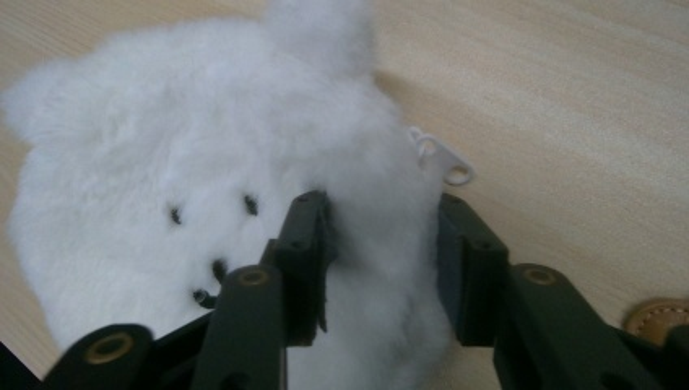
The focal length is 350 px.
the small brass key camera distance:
not in this picture
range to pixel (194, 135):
11.4 cm
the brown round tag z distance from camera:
9.3 cm
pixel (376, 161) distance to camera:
9.2 cm
